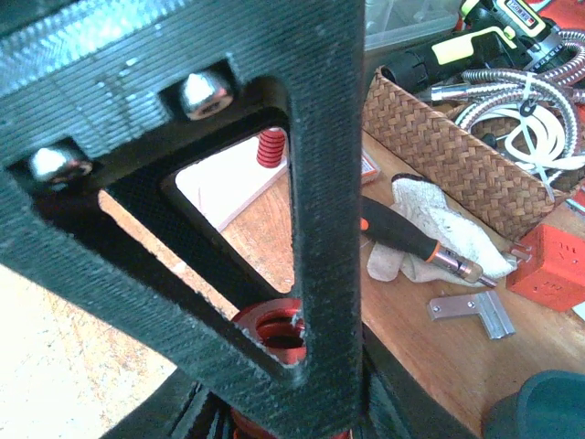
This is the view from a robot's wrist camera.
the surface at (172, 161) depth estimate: 9.1 cm
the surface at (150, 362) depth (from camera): 28.9 cm
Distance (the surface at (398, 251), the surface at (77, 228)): 36.4 cm
